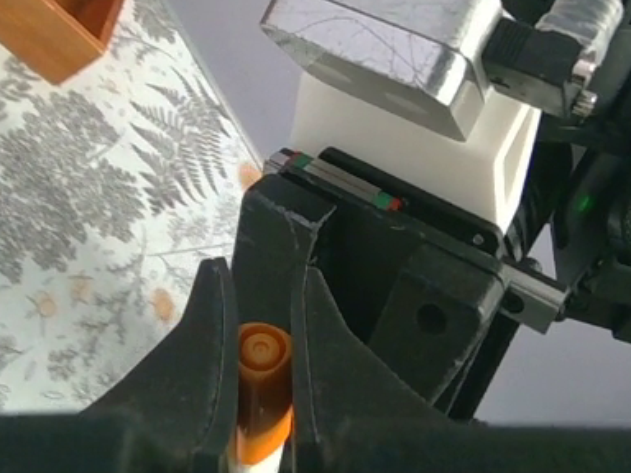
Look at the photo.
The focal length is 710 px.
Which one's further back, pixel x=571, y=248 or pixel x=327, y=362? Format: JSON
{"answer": "pixel x=571, y=248"}
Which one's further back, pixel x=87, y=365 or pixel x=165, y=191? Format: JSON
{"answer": "pixel x=165, y=191"}
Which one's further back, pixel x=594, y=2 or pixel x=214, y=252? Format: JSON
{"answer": "pixel x=214, y=252"}
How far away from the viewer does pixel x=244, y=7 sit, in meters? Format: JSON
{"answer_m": 0.639}
